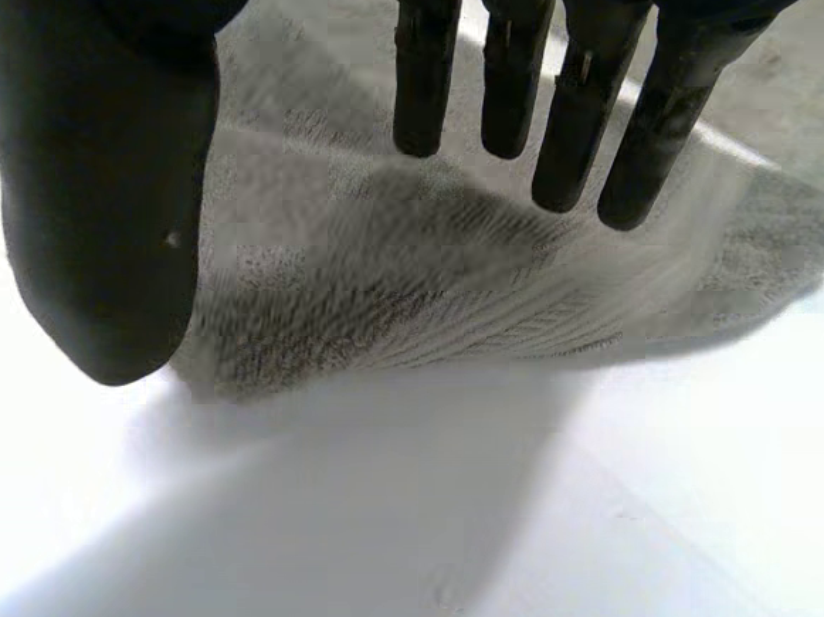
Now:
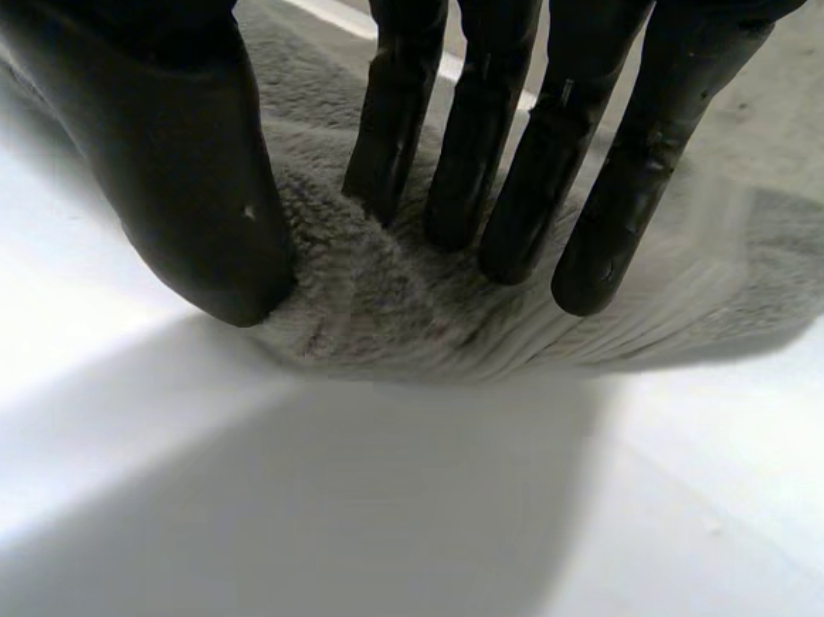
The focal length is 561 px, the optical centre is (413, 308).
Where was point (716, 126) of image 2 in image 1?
[745, 81]
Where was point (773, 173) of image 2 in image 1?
[797, 132]
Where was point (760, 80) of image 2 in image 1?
[795, 33]
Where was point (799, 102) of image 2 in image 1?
out of view
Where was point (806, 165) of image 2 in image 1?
out of view
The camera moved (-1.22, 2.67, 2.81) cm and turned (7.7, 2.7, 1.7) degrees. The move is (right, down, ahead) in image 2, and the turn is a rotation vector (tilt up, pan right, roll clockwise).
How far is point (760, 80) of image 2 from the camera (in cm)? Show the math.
Same point in image 1: (795, 33)
Lens distortion: small
Without the rotation = (795, 33) rotated by (-7.7, -2.7, -1.7) degrees = (732, 118)
Shift in y = 118 - 80 = 38 px
Pixels from centre = 118 - 308 = -190 px
Depth = (focal length × move down - pixels from centre × move ahead) / shift = (561 × 2.67 - (-190) × 2.81) / 38 = (1497.87 - (-533.9)) / 38 = 2031.77 / 38 = 53.5 cm
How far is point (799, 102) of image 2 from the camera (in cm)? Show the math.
Same point in image 1: out of view, so can't triangulate
Estimated depth ≈ 53.0 cm
